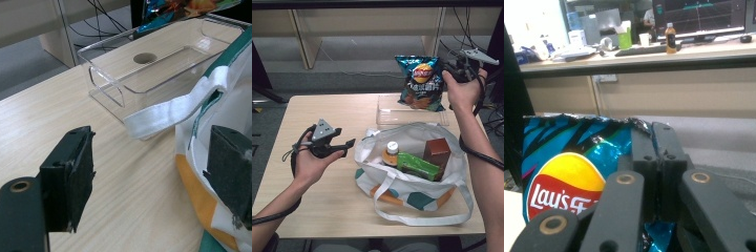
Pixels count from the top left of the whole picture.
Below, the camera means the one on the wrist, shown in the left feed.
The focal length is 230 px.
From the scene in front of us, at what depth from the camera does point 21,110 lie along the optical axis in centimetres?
38.2

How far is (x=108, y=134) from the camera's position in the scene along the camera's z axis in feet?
1.059

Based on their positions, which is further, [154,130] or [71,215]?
[154,130]

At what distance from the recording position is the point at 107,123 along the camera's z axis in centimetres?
34.1

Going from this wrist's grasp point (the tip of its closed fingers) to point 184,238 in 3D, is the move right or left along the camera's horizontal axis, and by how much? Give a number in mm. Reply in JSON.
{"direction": "right", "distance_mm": 43}

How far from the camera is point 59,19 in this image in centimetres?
150.8

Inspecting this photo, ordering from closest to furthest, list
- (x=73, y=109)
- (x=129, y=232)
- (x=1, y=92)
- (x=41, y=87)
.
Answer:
1. (x=129, y=232)
2. (x=73, y=109)
3. (x=41, y=87)
4. (x=1, y=92)

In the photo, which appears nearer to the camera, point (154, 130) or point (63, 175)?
point (63, 175)

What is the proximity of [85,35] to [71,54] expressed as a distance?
22.72 inches

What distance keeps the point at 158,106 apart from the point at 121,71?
266 mm

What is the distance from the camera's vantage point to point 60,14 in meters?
1.485

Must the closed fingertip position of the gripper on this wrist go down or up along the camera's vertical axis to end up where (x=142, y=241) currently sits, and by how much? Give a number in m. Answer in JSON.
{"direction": "down", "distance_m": 0.103}

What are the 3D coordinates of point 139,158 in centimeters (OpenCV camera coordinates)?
(1.7, 4.1, 29.0)

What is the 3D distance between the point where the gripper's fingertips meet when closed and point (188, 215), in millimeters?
154

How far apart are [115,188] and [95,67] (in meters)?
0.165

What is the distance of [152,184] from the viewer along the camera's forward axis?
261mm

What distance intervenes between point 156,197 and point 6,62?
2.083m

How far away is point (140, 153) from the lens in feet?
0.966

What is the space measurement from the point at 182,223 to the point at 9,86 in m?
1.736

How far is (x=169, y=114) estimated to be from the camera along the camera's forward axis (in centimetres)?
18.6

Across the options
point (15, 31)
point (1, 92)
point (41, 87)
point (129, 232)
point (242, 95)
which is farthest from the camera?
point (1, 92)

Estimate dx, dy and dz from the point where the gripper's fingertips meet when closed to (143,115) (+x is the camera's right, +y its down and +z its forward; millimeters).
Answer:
(2, -16, 89)

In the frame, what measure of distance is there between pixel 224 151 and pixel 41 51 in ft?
7.265

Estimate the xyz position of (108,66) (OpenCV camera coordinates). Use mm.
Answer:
(-34, -119, 460)

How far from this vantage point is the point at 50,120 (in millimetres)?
358

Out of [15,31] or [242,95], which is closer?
[242,95]

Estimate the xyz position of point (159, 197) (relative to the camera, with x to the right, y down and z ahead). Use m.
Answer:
(0.037, 0.078, 0.249)
